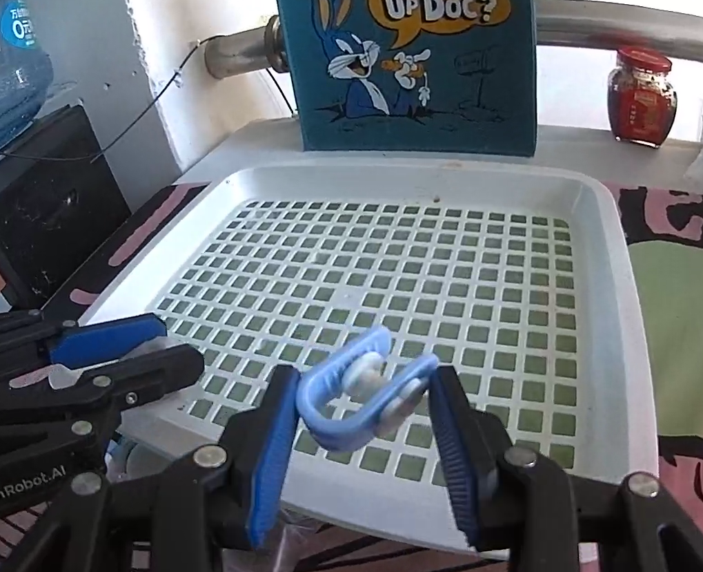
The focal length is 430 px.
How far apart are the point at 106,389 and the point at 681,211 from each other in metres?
0.384

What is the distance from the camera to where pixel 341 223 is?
0.310 meters

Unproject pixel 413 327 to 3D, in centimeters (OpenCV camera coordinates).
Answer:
(3.3, 2.2, 22.6)

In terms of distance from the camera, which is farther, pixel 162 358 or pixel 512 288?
pixel 512 288

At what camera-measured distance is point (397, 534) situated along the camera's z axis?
0.123 m

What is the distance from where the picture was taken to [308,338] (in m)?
0.233

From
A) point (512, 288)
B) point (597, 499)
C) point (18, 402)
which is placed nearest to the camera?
point (597, 499)

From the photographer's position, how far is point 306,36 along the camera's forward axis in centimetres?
38.0

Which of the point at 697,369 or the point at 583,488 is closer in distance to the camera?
the point at 583,488

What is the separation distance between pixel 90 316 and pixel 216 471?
0.222m

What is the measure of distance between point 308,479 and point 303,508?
0.44 inches

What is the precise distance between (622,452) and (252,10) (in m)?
0.732

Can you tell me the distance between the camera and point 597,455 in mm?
145

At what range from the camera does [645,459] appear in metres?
0.119

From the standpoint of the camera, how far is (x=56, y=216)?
40.9 cm

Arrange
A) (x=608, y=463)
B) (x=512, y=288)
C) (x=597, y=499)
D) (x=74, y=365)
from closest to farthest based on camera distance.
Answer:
(x=597, y=499) → (x=608, y=463) → (x=74, y=365) → (x=512, y=288)

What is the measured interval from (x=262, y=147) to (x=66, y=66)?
327 mm

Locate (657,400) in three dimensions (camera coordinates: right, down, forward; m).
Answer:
(0.153, 0.060, 0.167)

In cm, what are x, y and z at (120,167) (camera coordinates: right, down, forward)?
(-33.1, -16.4, 52.3)

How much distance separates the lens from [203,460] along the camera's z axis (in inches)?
2.99

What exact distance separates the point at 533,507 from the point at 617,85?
0.449 m

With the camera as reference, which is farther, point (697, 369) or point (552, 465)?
point (697, 369)

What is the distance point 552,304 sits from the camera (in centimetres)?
21.7
